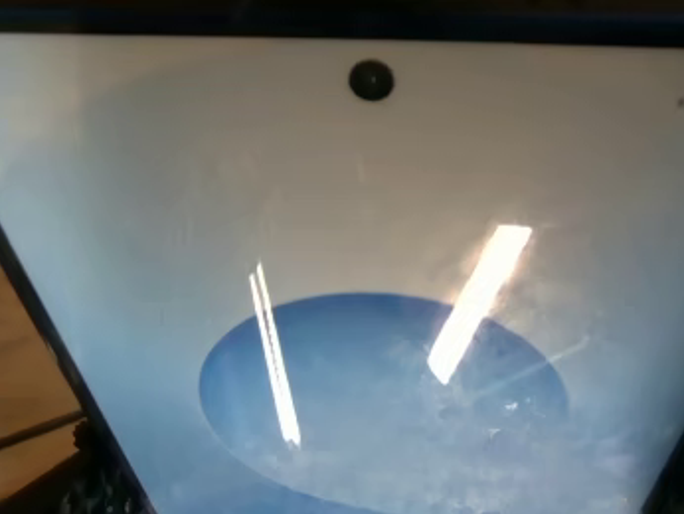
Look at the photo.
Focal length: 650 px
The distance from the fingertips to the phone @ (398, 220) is 0.05 m.
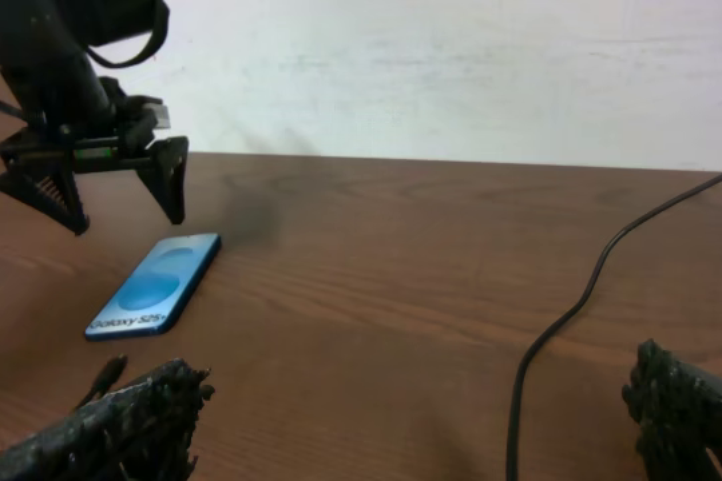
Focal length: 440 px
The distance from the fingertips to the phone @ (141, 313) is 0.37 m.
